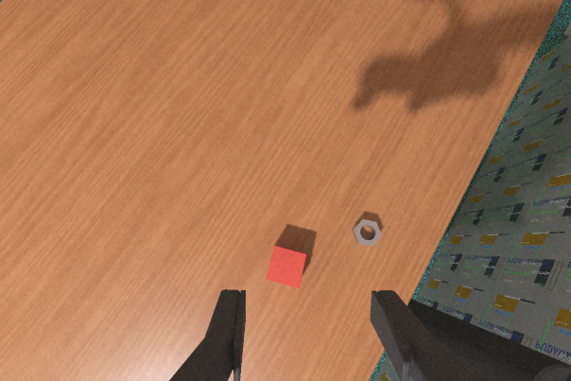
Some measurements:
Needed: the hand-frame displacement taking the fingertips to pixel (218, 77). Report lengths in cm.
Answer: left: 9.4, up: 14.6, forward: 38.0
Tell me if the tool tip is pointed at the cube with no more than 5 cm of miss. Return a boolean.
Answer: False
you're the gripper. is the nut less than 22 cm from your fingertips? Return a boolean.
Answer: False
